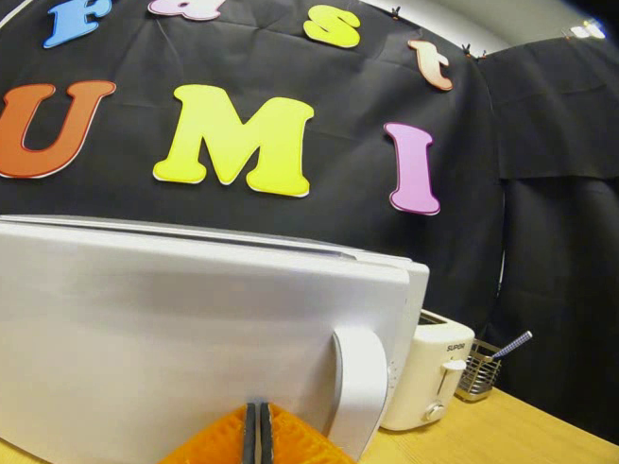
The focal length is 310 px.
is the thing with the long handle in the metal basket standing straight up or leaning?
it's leaning, with its handle sticking out at an angle.

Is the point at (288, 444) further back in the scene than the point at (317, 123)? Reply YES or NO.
NO

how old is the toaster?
can't tell from the photo

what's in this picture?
a gripper is in front of a big white appliance with a handle, with a cream toaster and a metal basket beside it on a wooden surface, and colorful letters on a black curtain behind.

